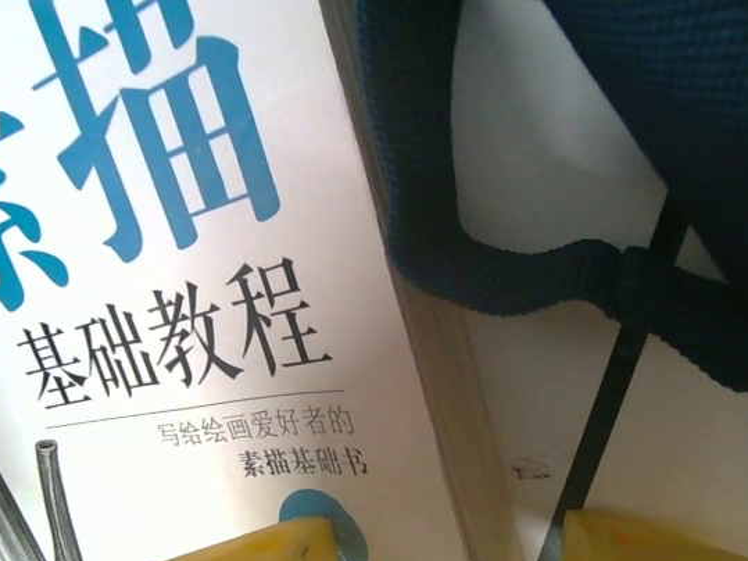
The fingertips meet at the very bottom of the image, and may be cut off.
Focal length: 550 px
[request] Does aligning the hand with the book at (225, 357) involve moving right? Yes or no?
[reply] No.
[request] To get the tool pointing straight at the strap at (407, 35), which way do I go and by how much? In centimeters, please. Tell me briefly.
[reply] Jog 0.5 cm left and 7.6 cm up.
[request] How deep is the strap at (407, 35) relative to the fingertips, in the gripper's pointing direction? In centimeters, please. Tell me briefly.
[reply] About 0.6 cm along the axis.
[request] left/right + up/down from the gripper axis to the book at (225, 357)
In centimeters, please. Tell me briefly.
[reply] Shift 3.6 cm left and 3.0 cm up.
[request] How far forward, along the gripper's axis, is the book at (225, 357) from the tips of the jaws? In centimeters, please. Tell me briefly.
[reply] Still 1.0 cm.
